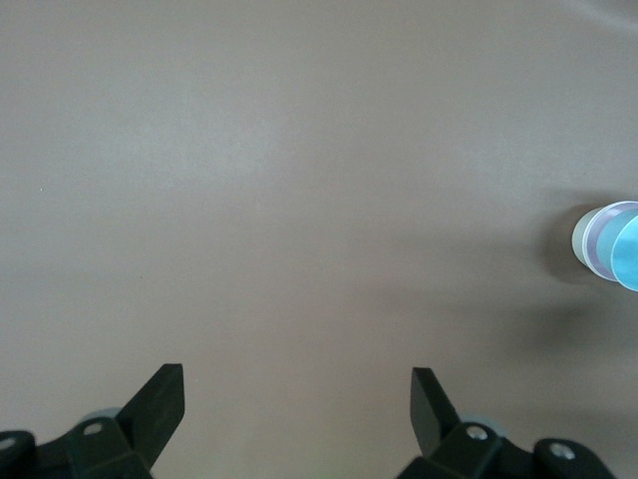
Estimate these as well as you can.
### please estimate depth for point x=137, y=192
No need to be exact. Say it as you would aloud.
Sixty-one centimetres.

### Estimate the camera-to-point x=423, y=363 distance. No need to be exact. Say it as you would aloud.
Sixty-four centimetres.

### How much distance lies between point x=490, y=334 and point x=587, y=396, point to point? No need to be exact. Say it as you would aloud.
Twenty centimetres.

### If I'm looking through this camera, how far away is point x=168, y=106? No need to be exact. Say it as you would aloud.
Fifty-nine centimetres.

